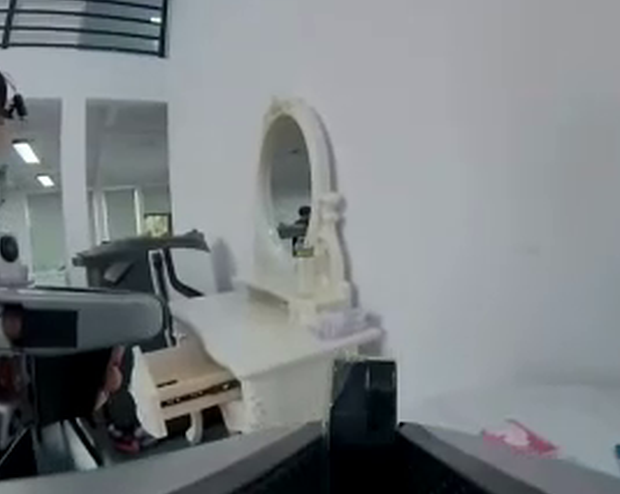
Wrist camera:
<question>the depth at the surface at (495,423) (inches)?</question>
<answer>19.1in</answer>
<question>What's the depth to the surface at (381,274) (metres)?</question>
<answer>1.043m</answer>
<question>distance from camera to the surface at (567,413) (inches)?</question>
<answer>17.9in</answer>
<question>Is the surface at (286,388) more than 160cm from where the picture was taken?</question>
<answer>No</answer>
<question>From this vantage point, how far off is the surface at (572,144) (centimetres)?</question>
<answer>55.7cm</answer>
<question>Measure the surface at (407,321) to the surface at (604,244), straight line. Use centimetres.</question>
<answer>57.4cm</answer>
